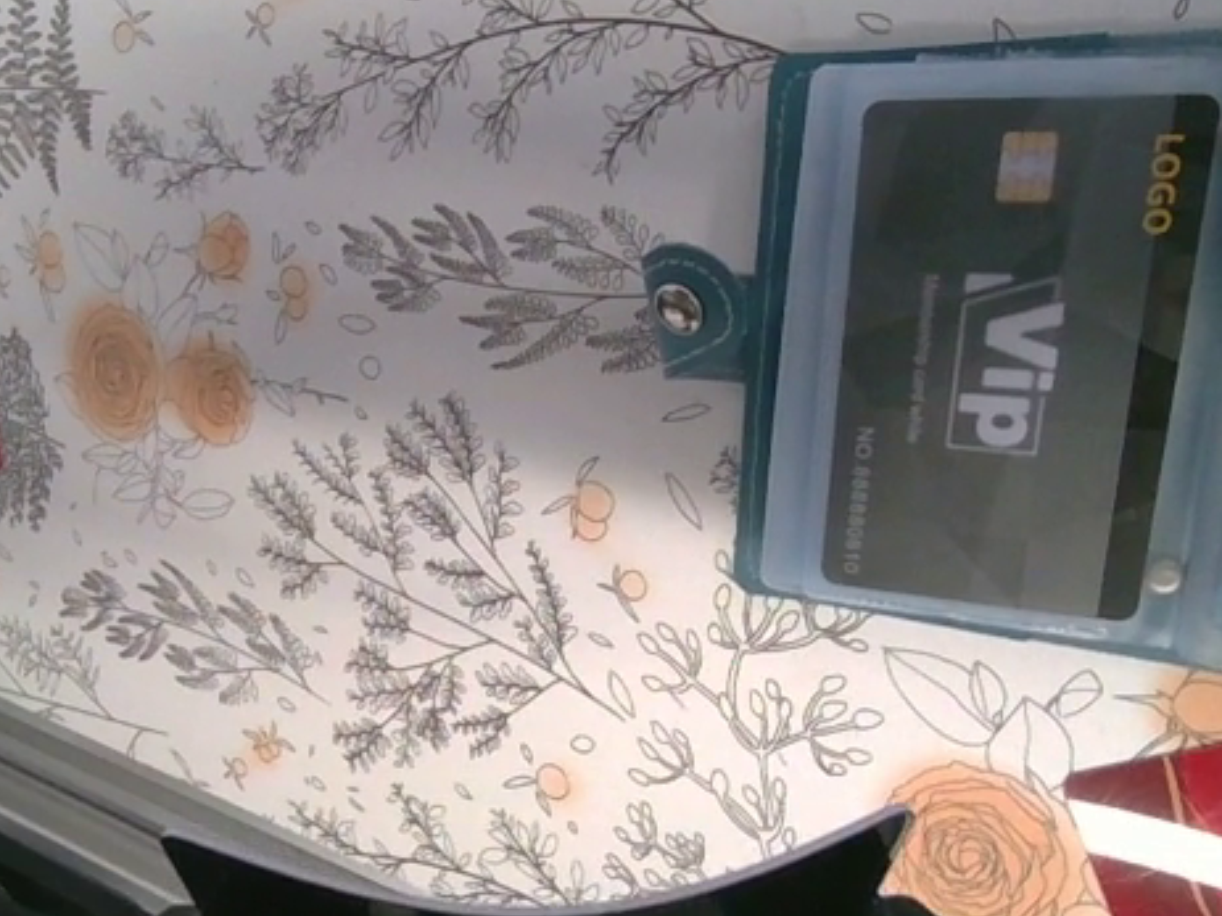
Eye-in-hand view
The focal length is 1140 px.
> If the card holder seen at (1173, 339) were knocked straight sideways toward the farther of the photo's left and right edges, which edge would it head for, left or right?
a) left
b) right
a)
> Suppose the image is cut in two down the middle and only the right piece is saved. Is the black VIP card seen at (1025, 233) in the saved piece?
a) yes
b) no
a)
